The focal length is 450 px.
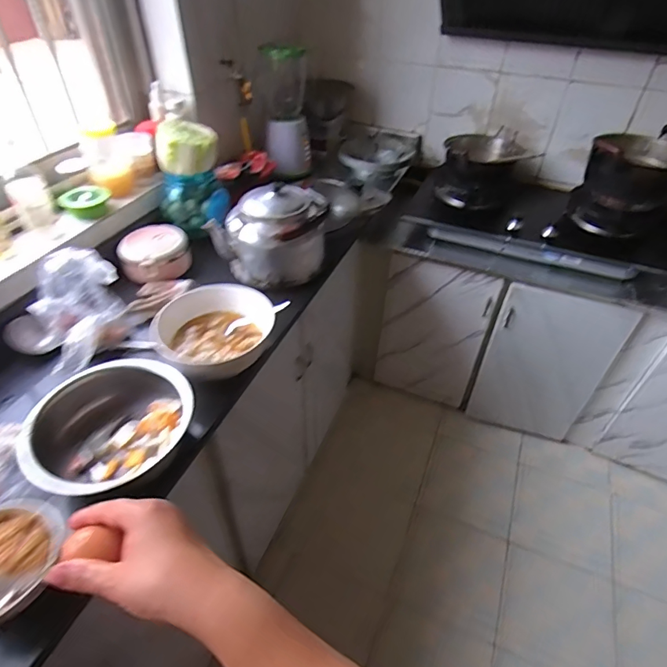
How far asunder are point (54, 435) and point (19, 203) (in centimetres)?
50.9

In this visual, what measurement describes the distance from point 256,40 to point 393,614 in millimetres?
1634

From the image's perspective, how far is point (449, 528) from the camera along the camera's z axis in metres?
1.380

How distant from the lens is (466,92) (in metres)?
1.460

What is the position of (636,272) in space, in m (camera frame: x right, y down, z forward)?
(0.814, -0.163, 1.204)

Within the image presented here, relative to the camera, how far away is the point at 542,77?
1.351 metres

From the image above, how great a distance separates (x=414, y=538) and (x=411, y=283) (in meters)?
0.791

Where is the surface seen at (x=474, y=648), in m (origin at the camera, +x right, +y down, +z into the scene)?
(0.365, 0.816, 1.158)

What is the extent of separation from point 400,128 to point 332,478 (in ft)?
4.096

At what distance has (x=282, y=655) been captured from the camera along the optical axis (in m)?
0.277

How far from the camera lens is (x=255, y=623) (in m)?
0.280

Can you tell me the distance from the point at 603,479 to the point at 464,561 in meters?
0.587

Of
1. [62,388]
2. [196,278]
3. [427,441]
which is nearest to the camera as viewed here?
[62,388]

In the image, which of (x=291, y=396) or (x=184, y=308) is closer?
(x=184, y=308)

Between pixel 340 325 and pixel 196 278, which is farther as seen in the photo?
pixel 340 325

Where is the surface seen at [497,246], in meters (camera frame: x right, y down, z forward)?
(0.487, -0.259, 1.327)

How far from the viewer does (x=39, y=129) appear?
3.651 ft

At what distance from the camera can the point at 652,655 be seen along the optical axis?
3.819ft

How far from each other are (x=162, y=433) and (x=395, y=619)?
92.7 cm

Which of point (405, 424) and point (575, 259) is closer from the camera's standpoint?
point (575, 259)

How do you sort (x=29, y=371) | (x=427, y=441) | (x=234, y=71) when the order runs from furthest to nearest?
(x=427, y=441), (x=234, y=71), (x=29, y=371)

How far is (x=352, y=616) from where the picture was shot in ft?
4.012

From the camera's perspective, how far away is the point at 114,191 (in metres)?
1.060
